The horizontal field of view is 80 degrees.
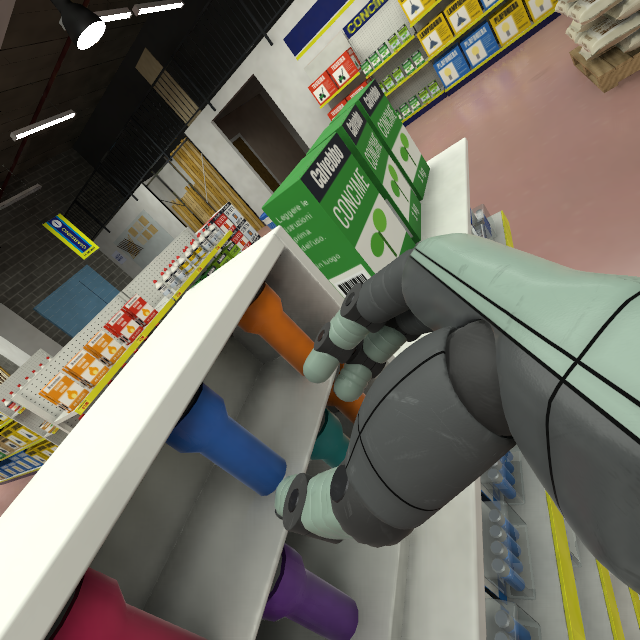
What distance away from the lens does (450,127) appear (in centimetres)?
535.0

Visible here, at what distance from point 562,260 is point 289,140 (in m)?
11.91

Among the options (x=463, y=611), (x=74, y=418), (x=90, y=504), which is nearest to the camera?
(x=90, y=504)

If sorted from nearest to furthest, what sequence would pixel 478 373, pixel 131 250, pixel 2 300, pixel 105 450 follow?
1. pixel 478 373
2. pixel 105 450
3. pixel 2 300
4. pixel 131 250

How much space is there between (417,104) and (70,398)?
24.042 ft

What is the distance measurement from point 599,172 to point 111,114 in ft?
44.94

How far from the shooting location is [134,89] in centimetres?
1112.8

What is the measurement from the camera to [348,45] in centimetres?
697.6

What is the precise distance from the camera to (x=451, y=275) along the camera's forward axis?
11.1 cm

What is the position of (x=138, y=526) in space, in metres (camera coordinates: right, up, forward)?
(-0.128, -0.146, 0.267)

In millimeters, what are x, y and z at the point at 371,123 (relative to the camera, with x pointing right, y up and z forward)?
(93, 353, 681)

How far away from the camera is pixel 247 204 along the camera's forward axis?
9.85 m

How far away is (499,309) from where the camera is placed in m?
0.09

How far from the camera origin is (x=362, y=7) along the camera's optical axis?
659.2 centimetres

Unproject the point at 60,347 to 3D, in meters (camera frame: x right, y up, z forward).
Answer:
(-7.196, -0.763, 10.505)

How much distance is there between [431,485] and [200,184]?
36.149ft

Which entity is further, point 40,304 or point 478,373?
point 40,304

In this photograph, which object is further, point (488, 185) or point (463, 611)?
point (488, 185)

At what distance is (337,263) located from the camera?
1.608 ft

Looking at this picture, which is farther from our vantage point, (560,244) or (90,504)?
(560,244)

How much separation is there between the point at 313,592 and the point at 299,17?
879.0 centimetres

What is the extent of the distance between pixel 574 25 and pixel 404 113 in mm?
4078

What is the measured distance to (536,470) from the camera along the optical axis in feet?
0.24
